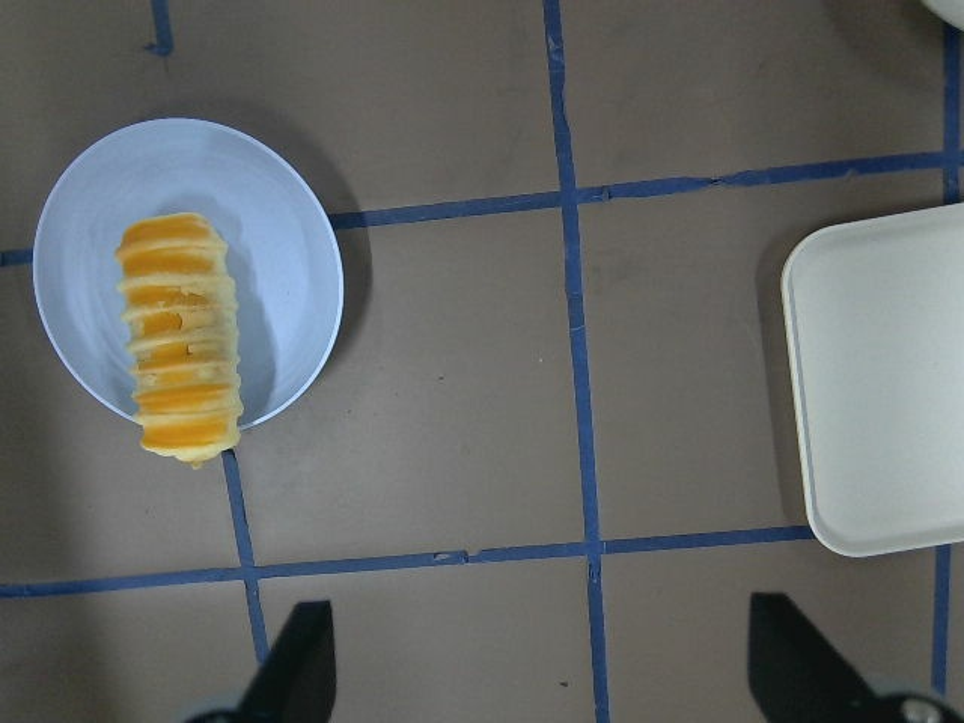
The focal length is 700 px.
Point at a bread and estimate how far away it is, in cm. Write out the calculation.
Location: (175, 286)
Opposite edges: (167, 216), (199, 464)
Apparent size = √((199 − 167)² + (464 − 216)²) = 250 px
Real size ≈ 15.3 cm
Distance from the camera = focal length × real size ÷ apparent size = 700 × 15.3 ÷ 250 = 42.8 cm
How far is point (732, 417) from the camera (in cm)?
46.5
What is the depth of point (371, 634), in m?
0.503
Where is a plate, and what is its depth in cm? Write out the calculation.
Location: (871, 286)
Opposite edges: (872, 220), (872, 553)
Apparent size = 553 − 220 = 333 px
Real size ≈ 22.1 cm
Distance from the camera = focal length × real size ÷ apparent size = 700 × 22.1 ÷ 333 = 46.5 cm
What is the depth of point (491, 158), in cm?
44.3
